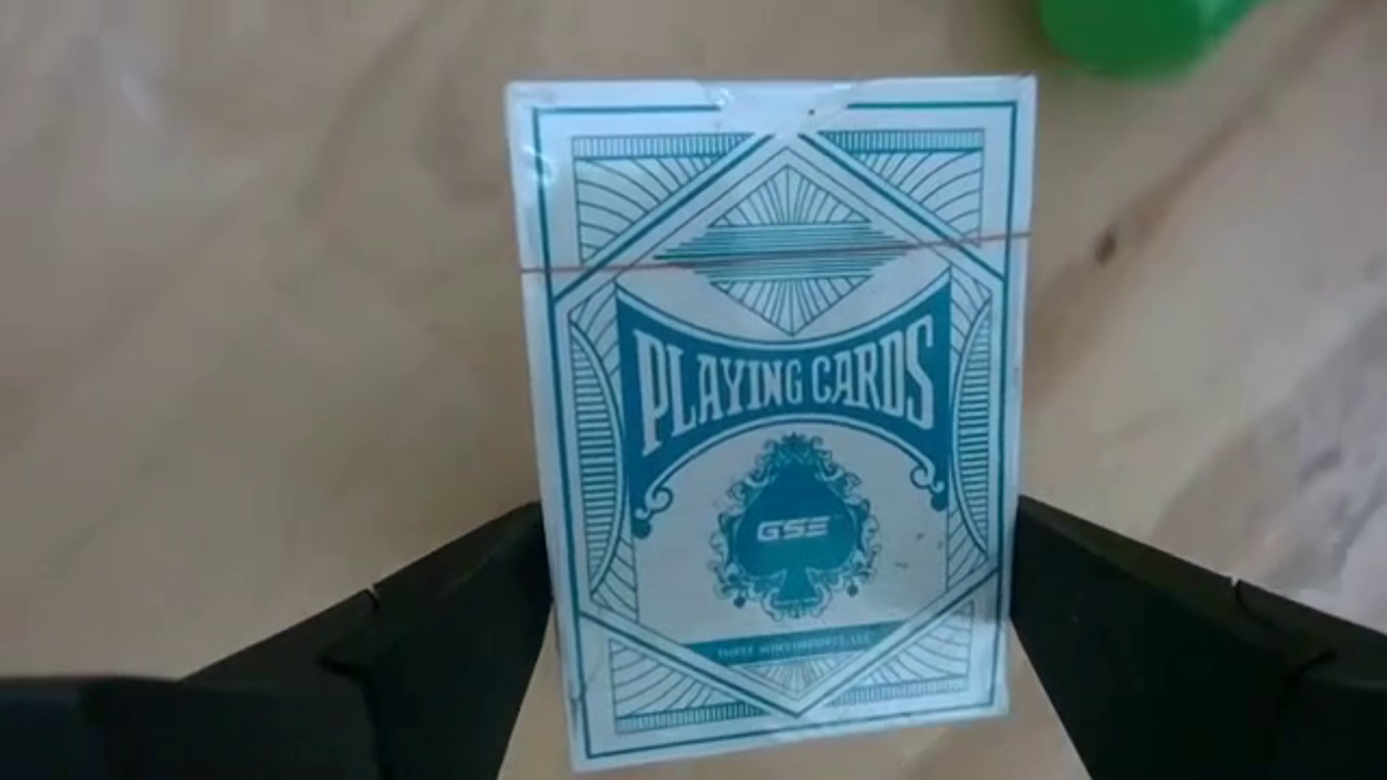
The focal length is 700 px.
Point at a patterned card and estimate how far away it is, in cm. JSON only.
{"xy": [776, 226], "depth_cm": 7.9}
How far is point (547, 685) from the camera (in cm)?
10.7
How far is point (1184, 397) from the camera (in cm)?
10.4
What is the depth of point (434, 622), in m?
0.070
